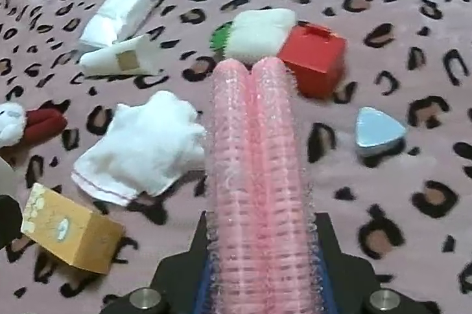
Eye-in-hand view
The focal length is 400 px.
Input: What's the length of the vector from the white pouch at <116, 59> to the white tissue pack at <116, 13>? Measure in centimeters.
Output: 9.8 cm.
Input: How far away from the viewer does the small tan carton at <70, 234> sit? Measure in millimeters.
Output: 270 mm.
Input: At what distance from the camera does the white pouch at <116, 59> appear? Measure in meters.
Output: 0.411 m.
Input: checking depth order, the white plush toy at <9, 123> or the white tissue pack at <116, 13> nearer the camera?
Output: The white plush toy.
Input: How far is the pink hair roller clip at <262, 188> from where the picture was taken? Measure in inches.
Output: 4.1 in.
